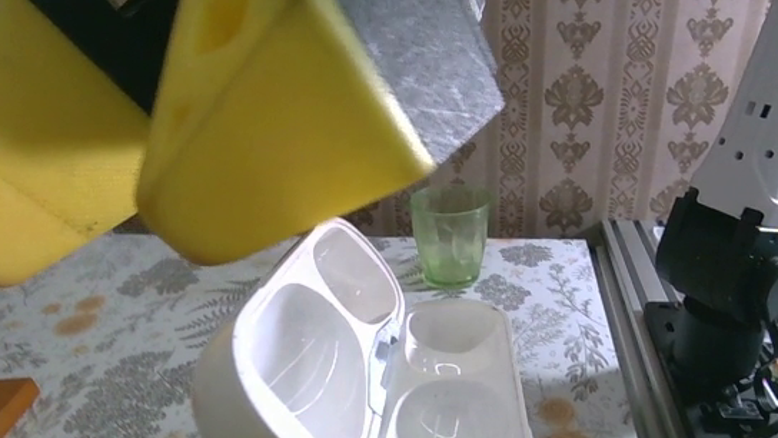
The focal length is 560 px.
Q1. How long is the green cup from one end to the other? Use cm. Number only.
A1. 11.2

Q2. Camera-to-lid range? Use cm. Number only.
A2. 5.3

Q3. Jaw opening for the green cup? Use cm. Number only.
A3. 7.3

Q4. What's the z-distance of the green cup from the camera? Use cm. Number only.
A4. 58.0

